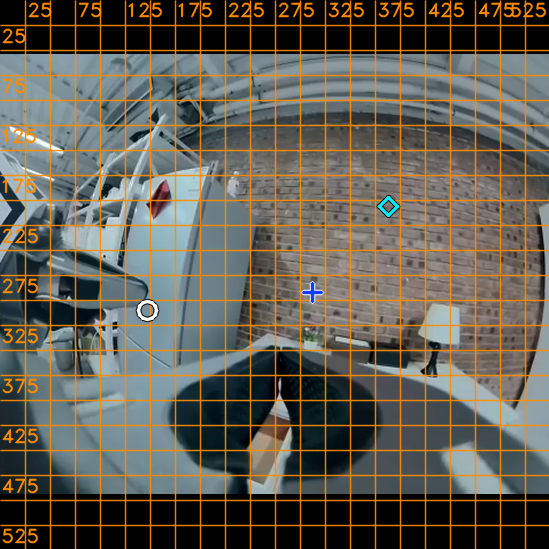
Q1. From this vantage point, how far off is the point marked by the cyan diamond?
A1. About 0.947 m.

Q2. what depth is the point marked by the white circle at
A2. About 0.695 m.

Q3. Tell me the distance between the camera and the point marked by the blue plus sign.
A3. About 1.083 m.

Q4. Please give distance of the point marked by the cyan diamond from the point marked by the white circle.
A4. About 1.469 m.

